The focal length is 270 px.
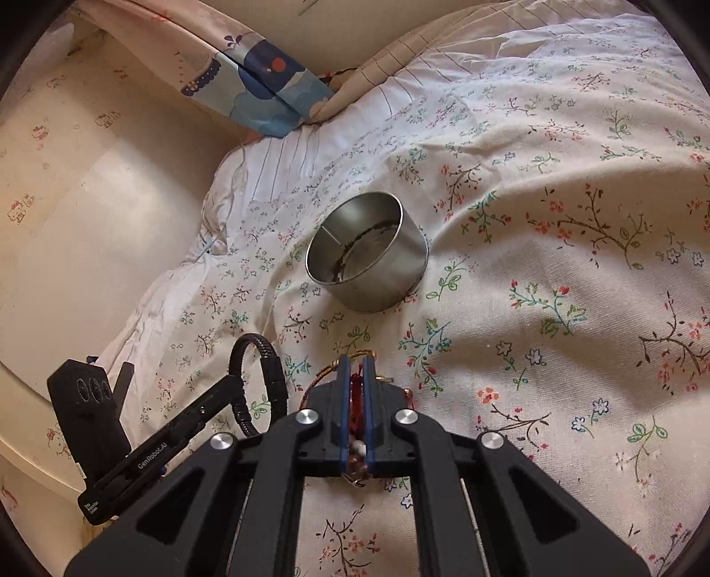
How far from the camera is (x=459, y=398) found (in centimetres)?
13.9

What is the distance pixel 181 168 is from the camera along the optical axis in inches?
33.17

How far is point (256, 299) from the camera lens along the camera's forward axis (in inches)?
16.25

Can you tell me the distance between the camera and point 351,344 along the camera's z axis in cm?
22.4

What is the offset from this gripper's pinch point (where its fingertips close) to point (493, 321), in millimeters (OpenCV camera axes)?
(78, -23, 14)

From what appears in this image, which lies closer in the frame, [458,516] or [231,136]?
[458,516]

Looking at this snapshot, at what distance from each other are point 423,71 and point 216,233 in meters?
0.736

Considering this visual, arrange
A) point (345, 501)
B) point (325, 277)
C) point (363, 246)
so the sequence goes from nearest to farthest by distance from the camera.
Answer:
point (345, 501), point (325, 277), point (363, 246)

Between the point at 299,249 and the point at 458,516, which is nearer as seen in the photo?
the point at 458,516

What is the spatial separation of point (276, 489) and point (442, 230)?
0.210 meters

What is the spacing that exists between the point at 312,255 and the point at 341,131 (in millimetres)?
531

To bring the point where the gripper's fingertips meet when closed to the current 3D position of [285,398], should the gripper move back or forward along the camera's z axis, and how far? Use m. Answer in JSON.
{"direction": "forward", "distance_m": 0.030}

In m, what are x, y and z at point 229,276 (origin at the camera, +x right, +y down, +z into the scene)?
(-0.261, -0.045, 0.517)

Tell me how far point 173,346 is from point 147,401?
0.116 meters

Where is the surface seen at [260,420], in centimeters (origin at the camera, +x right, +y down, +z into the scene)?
(-9.0, 11.4, 22.8)

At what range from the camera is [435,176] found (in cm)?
23.1

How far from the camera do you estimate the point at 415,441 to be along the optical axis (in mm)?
71

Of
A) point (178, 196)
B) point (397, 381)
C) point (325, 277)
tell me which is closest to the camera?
point (397, 381)

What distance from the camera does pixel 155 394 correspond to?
35.8 cm

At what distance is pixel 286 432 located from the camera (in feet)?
0.241

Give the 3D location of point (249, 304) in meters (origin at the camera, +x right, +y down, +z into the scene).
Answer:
(-0.168, 0.010, 0.404)

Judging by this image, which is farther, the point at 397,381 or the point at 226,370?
the point at 226,370

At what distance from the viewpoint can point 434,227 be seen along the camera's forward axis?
0.228 m

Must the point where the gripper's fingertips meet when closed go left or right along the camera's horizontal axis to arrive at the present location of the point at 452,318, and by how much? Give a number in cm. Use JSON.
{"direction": "right", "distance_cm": 6.1}

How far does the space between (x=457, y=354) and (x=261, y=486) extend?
13.2cm

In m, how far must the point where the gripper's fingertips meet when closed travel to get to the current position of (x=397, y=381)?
0.059

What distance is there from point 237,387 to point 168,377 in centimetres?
31.1
